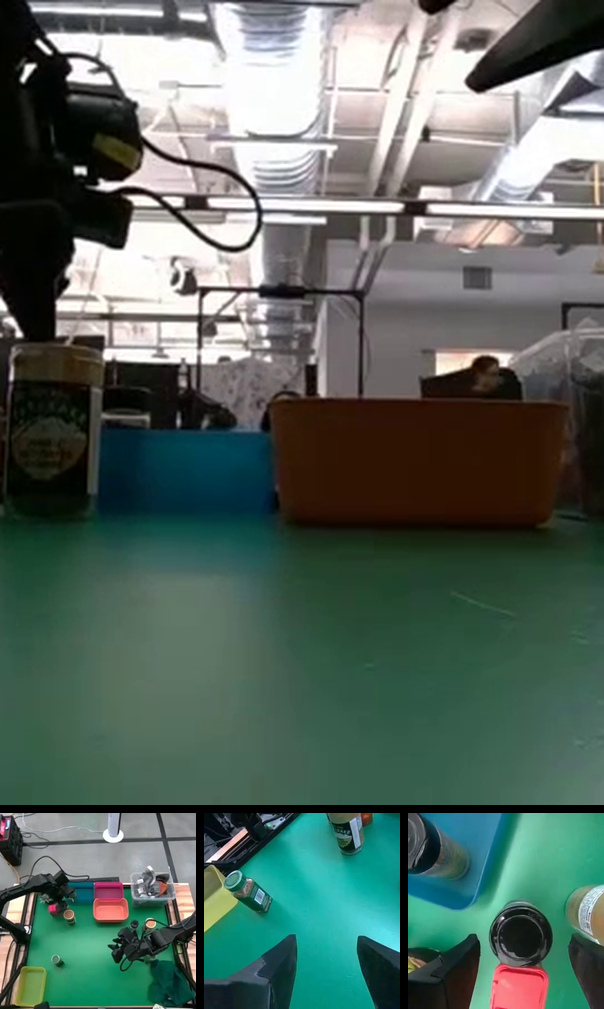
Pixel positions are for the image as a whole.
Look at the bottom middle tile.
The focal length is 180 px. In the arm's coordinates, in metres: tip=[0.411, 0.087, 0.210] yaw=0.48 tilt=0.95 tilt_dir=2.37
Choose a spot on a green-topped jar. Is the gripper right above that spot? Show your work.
Green-topped jar: at (248, 892)
Spot straight below the gripper: (370, 984)
Offset right in the image ~ -0.200 m
Offset up in the image ~ 0.175 m
Image right, in the arm's axes = (cos(yaw), sin(yaw)) = (cos(0.48), sin(0.48)) = (0.887, 0.462)
Image up, in the arm's axes = (-sin(yaw), cos(yaw)) = (-0.462, 0.887)
Move = offset right * image right + offset up * image up = -0.200 * (0.887, 0.462) + 0.175 * (-0.462, 0.887) = (-0.258, 0.063) m
Target = tip + move = (0.411, 0.087) + (-0.258, 0.063) = (0.153, 0.150) m
Length of the move = sqrt((-0.258)**2 + 0.063**2) = 0.266 m
Lined up (within 0.02 m)? 0.266 >= 0.02, so no
